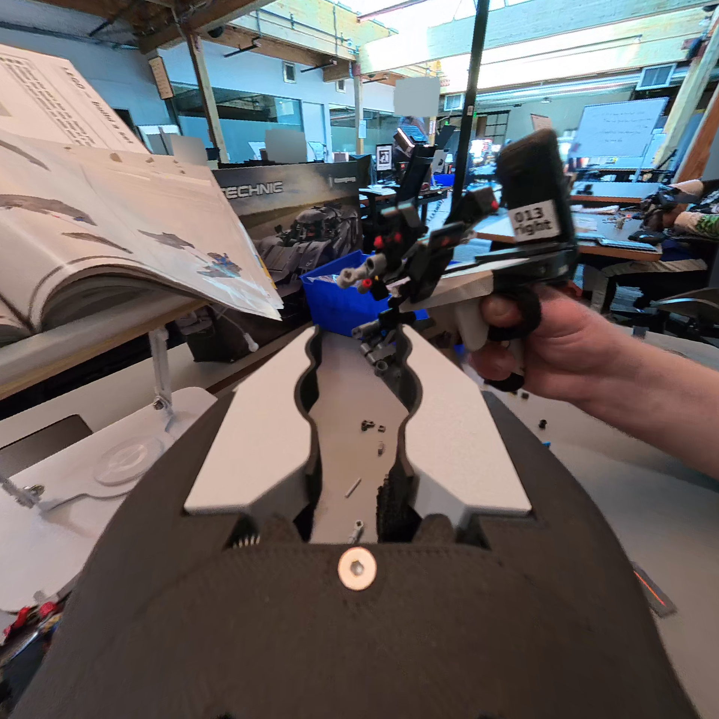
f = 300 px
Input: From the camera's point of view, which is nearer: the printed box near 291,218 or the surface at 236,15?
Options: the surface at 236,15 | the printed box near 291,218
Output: the printed box near 291,218
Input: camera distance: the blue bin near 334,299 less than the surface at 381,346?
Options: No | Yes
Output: No
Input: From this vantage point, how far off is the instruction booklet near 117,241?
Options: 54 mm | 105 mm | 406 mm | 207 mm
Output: 207 mm
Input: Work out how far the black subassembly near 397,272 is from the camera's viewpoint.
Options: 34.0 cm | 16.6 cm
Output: 16.6 cm
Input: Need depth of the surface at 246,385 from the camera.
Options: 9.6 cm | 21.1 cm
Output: 9.6 cm
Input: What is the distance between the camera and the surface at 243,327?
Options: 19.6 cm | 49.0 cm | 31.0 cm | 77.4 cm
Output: 49.0 cm
